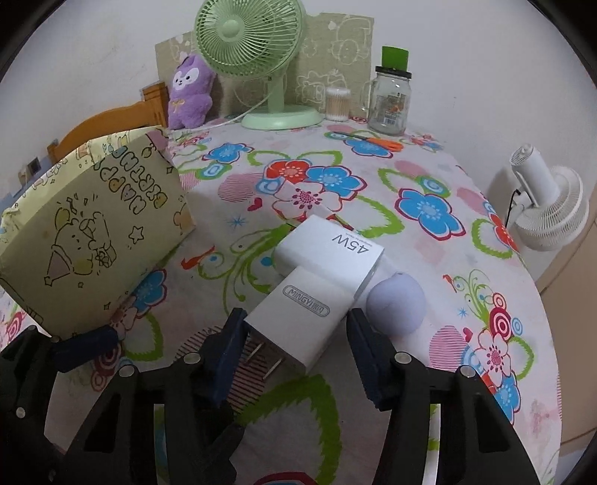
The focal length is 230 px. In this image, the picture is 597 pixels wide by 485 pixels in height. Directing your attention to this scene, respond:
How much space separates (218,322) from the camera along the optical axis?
5.16 inches

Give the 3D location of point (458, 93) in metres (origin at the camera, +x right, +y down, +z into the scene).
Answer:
(0.409, -0.408, 0.358)

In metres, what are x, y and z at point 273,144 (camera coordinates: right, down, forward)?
(-0.036, -0.173, 0.327)

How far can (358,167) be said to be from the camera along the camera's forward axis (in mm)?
267

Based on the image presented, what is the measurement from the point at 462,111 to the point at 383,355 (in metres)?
0.652

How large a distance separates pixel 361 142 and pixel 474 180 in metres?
0.468

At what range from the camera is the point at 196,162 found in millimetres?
294

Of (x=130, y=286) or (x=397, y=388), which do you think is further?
(x=130, y=286)

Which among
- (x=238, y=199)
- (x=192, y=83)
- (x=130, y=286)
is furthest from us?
(x=192, y=83)

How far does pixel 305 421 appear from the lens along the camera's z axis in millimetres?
92

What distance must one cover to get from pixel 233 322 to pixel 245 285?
5.1cm

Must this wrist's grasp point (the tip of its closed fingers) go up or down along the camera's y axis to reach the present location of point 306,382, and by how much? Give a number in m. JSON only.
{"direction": "down", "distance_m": 0.030}

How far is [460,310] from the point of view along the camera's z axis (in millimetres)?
129

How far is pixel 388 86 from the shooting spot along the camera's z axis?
31.4 centimetres

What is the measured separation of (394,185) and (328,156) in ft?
0.330

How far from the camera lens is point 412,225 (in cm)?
19.0

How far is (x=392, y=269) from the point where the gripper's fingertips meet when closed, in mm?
78

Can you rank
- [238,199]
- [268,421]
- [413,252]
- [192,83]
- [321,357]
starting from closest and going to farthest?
1. [268,421]
2. [321,357]
3. [413,252]
4. [238,199]
5. [192,83]

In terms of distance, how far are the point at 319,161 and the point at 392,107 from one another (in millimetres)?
225

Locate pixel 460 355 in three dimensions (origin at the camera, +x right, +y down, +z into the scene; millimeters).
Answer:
(103, 63, 107)

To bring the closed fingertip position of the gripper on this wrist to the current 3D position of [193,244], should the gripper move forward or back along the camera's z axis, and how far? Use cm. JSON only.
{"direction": "forward", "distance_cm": 4.9}

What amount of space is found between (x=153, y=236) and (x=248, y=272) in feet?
0.255

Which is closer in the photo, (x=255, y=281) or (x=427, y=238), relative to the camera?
(x=255, y=281)

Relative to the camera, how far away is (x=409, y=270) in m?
0.155

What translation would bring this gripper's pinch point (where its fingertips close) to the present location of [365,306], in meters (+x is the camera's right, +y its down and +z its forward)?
(0.042, -0.005, 0.008)

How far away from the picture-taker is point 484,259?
0.529 ft

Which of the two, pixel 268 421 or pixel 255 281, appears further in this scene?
pixel 255 281
